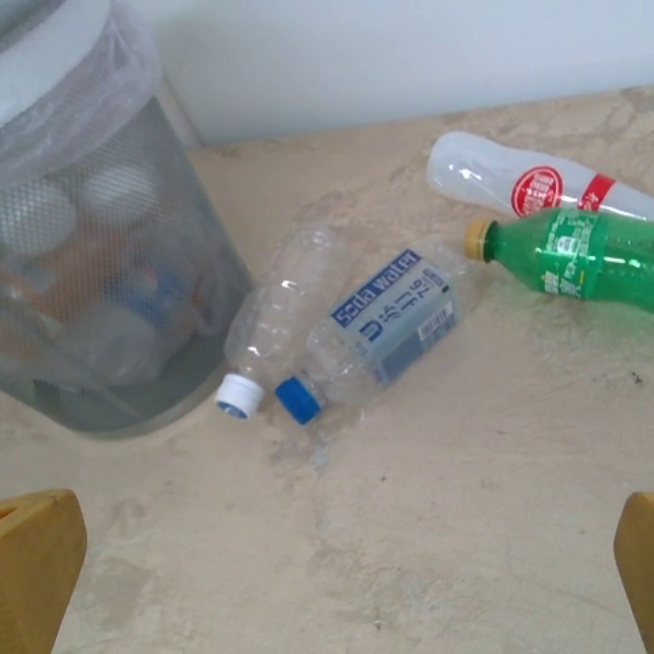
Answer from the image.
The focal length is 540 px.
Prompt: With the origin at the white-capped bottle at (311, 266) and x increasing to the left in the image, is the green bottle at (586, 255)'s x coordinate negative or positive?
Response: Negative.

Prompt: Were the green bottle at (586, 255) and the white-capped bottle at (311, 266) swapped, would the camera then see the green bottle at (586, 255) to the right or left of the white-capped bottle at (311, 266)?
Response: Left.

